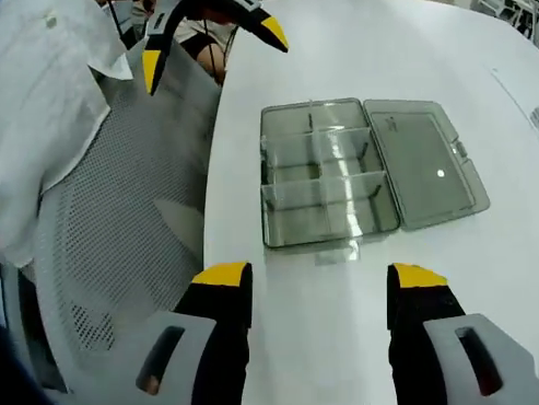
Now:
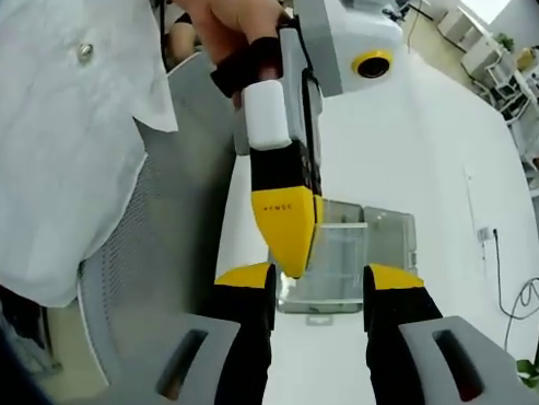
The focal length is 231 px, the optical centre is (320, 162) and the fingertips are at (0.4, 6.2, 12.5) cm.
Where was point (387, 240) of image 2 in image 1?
[413, 136]
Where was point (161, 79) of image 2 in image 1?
[117, 46]
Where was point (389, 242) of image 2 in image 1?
[417, 137]
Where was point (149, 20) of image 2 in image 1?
[99, 9]
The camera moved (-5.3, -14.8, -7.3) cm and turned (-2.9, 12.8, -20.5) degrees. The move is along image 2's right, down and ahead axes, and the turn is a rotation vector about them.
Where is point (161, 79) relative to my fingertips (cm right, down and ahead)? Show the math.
In image 1: (117, 46)
Lens distortion: too large to triangulate
Depth by eye ≈ 18.9 cm
Right of the camera ≈ -16.7 cm
Down from the camera ≈ -8.7 cm
From the fingertips = (right, down, depth) - fingertips = (-16.7, -8.7, 18.9) - (0.4, 6.2, 12.5) = (-17.1, -14.9, 6.4) cm
Would the fingertips close on that exact spot? no
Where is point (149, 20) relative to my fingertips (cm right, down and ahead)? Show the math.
In image 1: (99, 9)
Lens distortion: too large to triangulate
Depth by eye ≈ 13.6 cm
Right of the camera ≈ -15.5 cm
Down from the camera ≈ -12.9 cm
From the fingertips = (right, down, depth) - fingertips = (-15.5, -12.9, 13.6) - (0.4, 6.2, 12.5) = (-15.9, -19.1, 1.1) cm
Would the fingertips close on that exact spot? no
